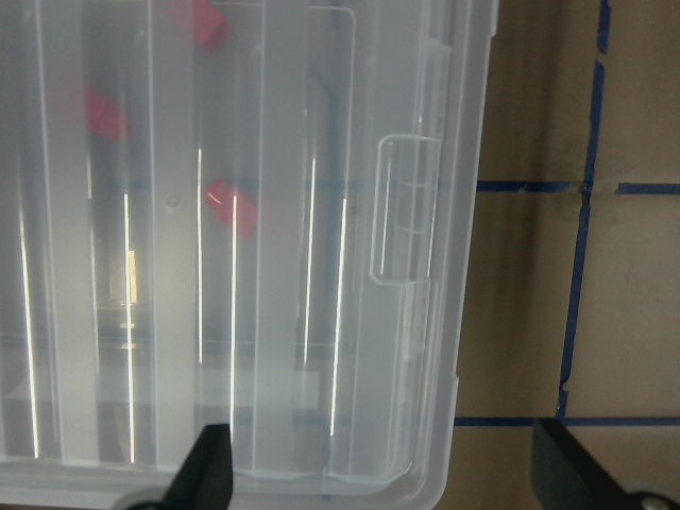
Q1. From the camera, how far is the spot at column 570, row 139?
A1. 0.452 metres

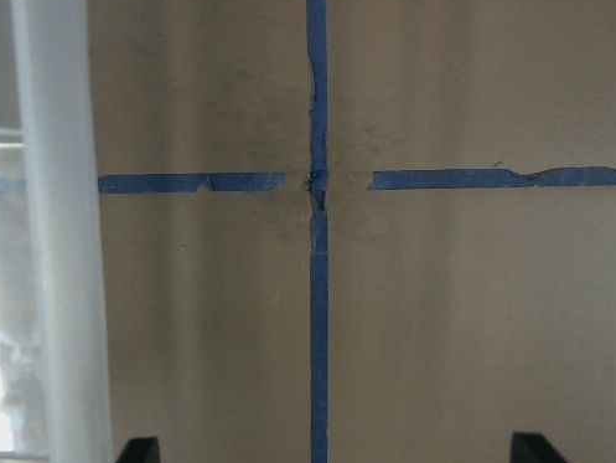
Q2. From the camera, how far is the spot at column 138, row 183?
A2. 0.304 metres

